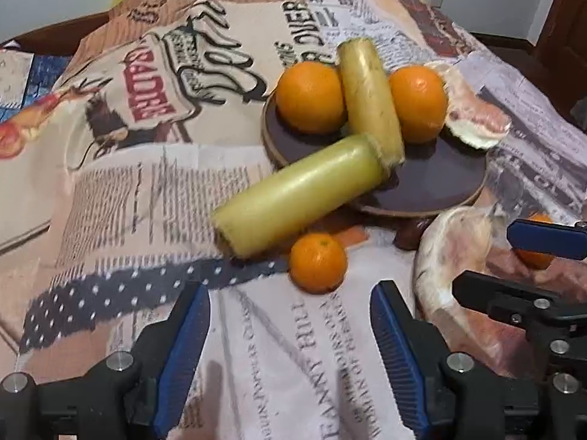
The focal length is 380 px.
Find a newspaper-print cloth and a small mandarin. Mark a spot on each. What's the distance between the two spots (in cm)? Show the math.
Newspaper-print cloth: at (304, 387), depth ≈ 16.7 cm
Small mandarin: at (319, 262), depth ≈ 20.2 cm
Offset in the image plane ≈ 5.9 cm
Depth offset = 20.2 − 16.7 = 3.5 cm
Straight-line distance = √(offset in the image plane² + depth offset²) = √(5.9² + 3.5²) = 6.9 cm
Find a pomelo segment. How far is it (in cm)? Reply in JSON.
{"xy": [473, 116], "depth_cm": 30.2}
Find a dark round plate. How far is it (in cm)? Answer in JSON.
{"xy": [417, 186], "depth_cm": 27.9}
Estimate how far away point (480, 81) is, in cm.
40.9
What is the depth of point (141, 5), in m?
0.550
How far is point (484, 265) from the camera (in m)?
0.213
